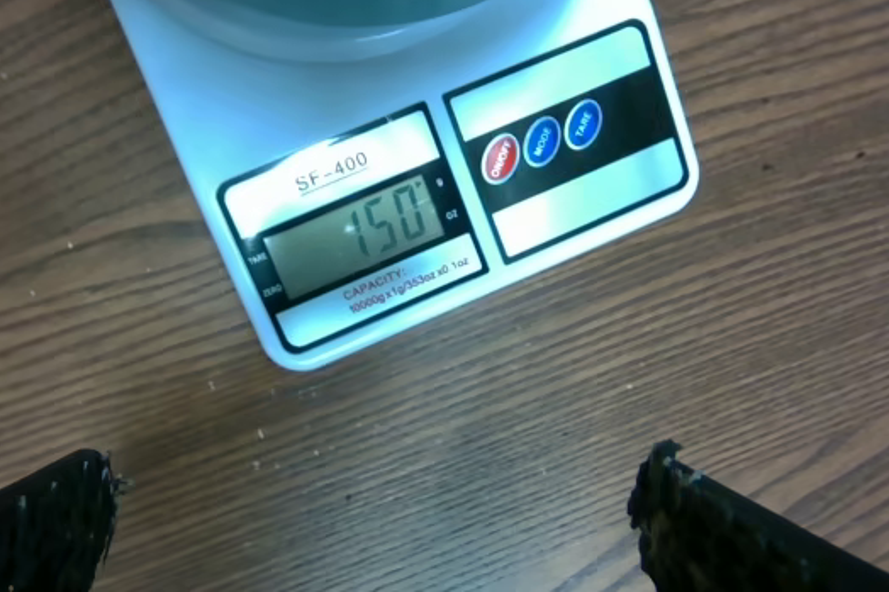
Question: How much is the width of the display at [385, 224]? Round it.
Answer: Approximately 2 cm.

